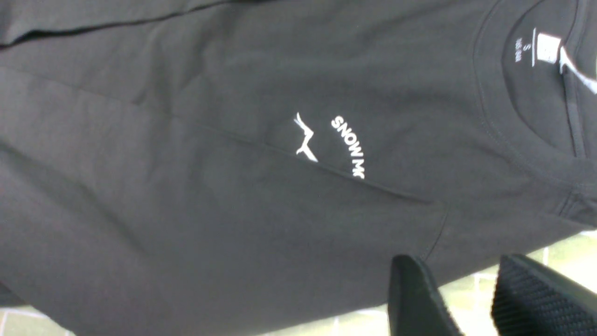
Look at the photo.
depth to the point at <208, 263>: 12.4in
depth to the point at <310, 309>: 12.1in
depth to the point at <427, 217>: 12.6in
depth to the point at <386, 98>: 13.3in
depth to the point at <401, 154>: 13.0in
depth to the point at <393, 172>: 12.9in
